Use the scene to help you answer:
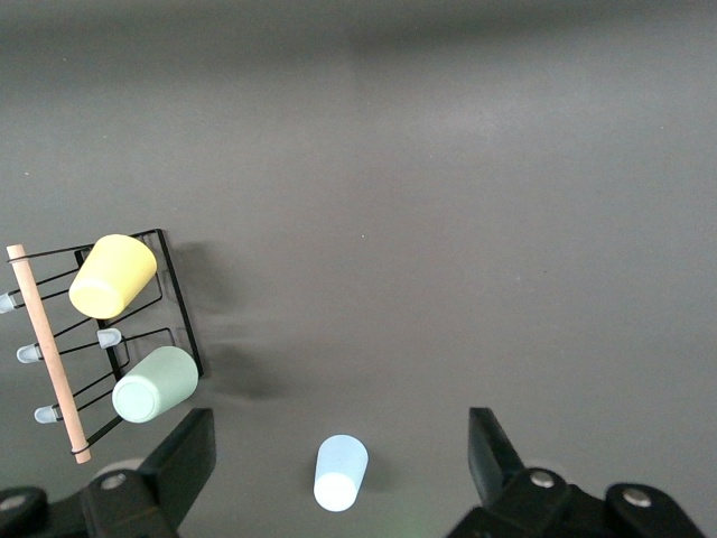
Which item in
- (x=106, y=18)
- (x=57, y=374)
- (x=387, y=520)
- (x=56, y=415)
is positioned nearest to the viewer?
(x=57, y=374)

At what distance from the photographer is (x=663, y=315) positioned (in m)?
0.586

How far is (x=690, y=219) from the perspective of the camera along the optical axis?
22.13 inches

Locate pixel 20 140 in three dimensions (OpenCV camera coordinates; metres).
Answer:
(-0.482, -0.184, 0.608)

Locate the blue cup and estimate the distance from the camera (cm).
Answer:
(338, 471), 57.4 cm

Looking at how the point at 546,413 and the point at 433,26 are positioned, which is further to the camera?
the point at 546,413

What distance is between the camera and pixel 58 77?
0.589 m

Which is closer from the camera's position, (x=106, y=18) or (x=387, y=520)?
(x=106, y=18)

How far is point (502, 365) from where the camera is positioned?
61.4 centimetres

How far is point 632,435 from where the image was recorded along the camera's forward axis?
24.33 inches

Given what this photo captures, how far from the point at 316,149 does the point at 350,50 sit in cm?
13.2

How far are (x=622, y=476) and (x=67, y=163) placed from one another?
92.1cm

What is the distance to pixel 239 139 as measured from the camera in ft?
1.924

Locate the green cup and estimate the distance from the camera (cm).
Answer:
(152, 383), 49.5 cm

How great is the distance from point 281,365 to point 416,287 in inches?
8.99

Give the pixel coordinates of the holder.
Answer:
(106,341)

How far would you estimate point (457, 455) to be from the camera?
64.2cm

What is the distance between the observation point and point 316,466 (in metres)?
0.615

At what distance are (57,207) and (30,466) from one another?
430 mm

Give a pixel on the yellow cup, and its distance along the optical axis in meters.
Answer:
[110, 276], 0.486 meters

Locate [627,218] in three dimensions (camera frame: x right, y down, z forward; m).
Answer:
(0.352, -0.070, 0.568)
